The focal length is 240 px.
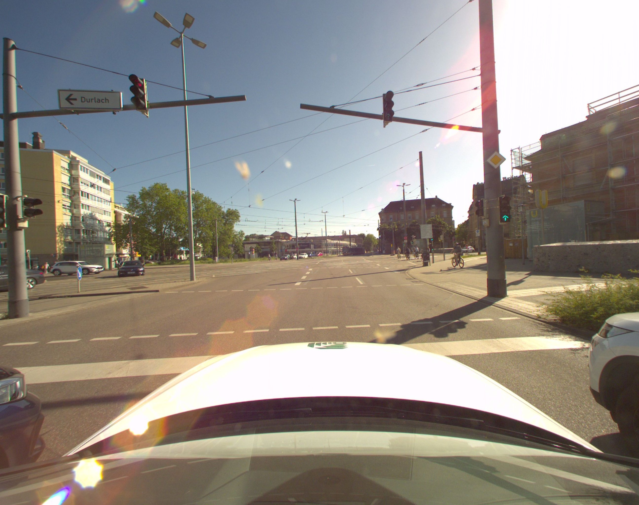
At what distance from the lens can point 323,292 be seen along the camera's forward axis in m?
9.45

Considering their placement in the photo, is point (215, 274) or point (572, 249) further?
point (215, 274)

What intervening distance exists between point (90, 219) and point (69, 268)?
1418 inches

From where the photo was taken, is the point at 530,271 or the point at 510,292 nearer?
the point at 510,292

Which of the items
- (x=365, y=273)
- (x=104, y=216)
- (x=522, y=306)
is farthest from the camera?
(x=104, y=216)

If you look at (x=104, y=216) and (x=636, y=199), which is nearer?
(x=636, y=199)

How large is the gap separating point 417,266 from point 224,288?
54.9ft

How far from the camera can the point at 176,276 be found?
1983 cm

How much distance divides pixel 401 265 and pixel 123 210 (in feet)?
272

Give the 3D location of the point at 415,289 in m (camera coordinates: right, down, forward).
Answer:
(3.78, 1.55, 9.85)

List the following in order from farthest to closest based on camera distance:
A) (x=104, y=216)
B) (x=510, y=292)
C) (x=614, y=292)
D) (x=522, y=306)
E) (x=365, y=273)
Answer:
(x=104, y=216), (x=365, y=273), (x=510, y=292), (x=522, y=306), (x=614, y=292)

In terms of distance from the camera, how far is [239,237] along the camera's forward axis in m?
77.6

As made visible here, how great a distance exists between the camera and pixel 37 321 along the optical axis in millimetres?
5889

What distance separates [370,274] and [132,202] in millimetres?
66121

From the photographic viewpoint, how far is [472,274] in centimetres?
1308

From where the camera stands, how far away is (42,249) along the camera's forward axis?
4517cm

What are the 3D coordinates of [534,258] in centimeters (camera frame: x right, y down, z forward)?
(1134, 41, 1288)

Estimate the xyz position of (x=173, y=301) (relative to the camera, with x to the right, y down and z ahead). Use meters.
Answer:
(-5.10, 1.69, 8.08)

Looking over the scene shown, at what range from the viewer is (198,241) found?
212ft

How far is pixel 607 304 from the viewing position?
444 centimetres

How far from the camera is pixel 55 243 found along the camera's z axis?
1800 inches

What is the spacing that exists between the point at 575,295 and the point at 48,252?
230 ft

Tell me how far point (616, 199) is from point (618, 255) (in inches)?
708
